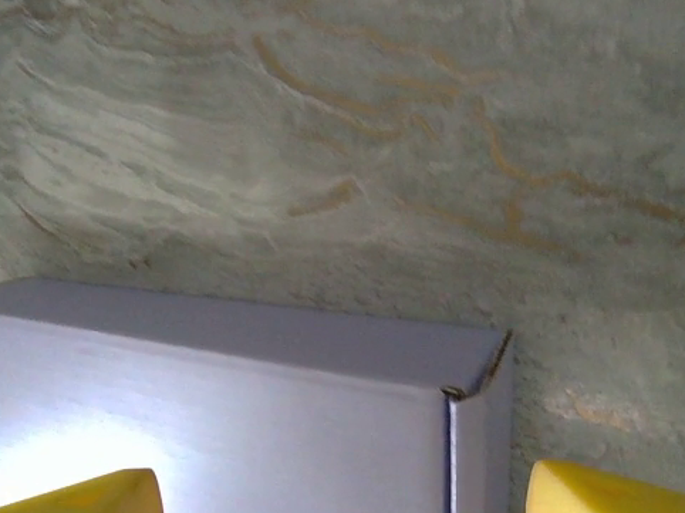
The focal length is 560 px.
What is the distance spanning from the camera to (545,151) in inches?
5.07

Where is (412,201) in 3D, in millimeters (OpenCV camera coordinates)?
(18, -14, 146)

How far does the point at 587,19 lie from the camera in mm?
120

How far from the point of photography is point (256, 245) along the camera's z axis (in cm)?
17.3

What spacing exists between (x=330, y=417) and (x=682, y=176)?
9.1 centimetres

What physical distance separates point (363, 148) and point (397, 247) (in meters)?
0.03

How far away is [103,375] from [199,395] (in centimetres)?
3.6

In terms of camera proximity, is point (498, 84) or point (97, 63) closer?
point (498, 84)

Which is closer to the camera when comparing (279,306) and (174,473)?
(174,473)

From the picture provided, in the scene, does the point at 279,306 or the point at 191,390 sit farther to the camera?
the point at 279,306

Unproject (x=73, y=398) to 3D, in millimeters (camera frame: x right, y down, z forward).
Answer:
(-81, 43, 164)

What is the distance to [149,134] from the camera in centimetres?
18.6

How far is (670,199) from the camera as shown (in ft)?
0.39

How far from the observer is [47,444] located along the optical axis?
0.575 feet

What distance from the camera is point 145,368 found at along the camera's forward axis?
14.7 cm

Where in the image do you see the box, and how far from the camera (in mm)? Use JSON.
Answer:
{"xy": [208, 438], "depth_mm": 140}

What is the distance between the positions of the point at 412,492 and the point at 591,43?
4.03 inches

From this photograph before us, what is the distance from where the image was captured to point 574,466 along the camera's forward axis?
0.283 ft
